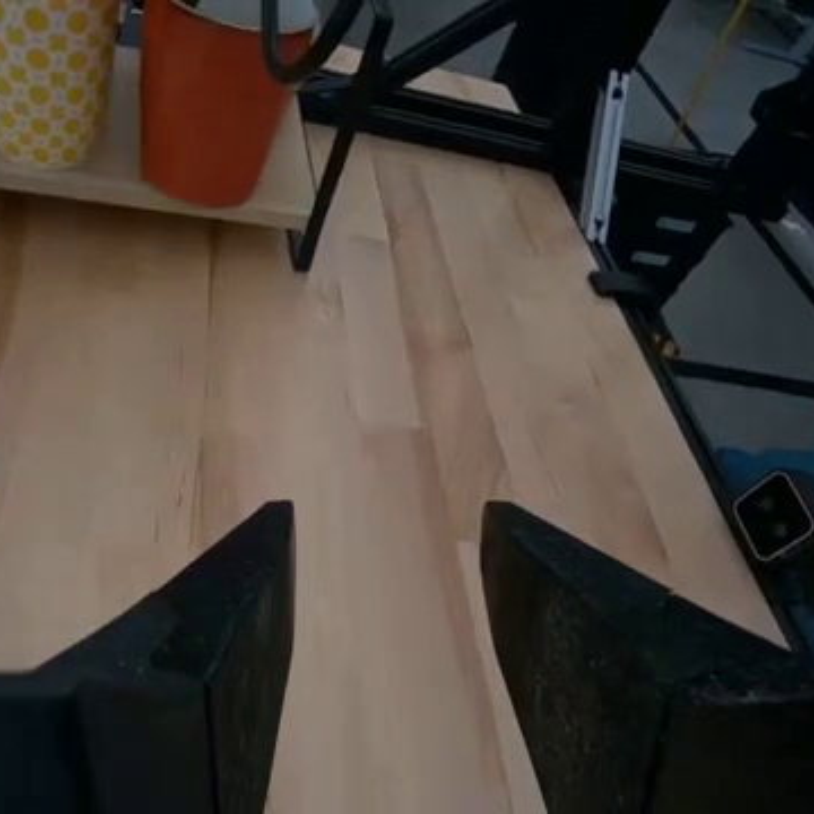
pre-approach gripper alignment for the yellow-patterned mug	left 6.6 in and up 4.3 in
the yellow-patterned mug ahead of fingertips along the tool axis	13.0 in
